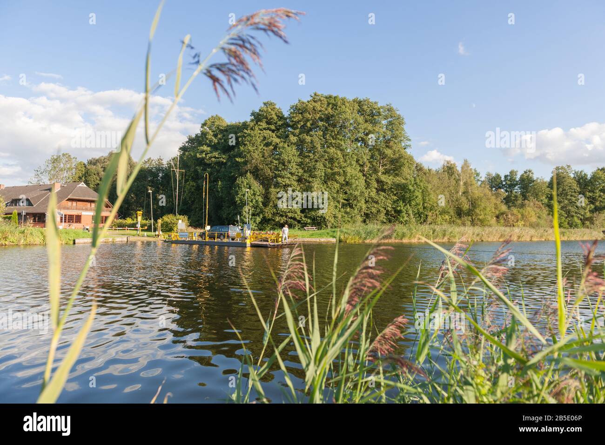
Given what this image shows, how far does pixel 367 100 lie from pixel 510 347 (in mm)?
55137

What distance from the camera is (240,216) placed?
47969 mm

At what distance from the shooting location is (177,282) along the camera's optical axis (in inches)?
527

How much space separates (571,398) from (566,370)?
4.30 feet

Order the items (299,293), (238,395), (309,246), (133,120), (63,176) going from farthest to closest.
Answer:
1. (63,176)
2. (309,246)
3. (299,293)
4. (238,395)
5. (133,120)

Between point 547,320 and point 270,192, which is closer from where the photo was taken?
point 547,320

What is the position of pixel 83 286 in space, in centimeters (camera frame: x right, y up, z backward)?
(-727, -211, -1226)

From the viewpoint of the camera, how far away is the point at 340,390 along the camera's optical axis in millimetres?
2260

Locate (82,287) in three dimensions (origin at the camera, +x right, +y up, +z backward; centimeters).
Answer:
(-700, -208, -1176)

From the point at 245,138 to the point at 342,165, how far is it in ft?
44.6

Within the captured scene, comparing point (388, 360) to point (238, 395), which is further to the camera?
point (238, 395)

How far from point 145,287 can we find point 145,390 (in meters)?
8.10

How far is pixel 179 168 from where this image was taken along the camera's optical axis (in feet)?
205

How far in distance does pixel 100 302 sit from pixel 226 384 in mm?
6577

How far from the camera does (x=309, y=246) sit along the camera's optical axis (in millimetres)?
32312

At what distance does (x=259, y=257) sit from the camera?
22891mm

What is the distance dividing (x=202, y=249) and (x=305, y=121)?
2788 centimetres

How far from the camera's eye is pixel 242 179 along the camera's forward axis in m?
46.8

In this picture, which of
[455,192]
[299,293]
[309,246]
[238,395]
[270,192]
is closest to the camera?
[238,395]

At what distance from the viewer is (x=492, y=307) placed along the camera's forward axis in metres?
4.10

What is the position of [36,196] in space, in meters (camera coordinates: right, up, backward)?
(-39.60, 3.92, -55.06)

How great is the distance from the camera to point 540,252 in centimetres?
2698

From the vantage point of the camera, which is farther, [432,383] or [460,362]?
[432,383]
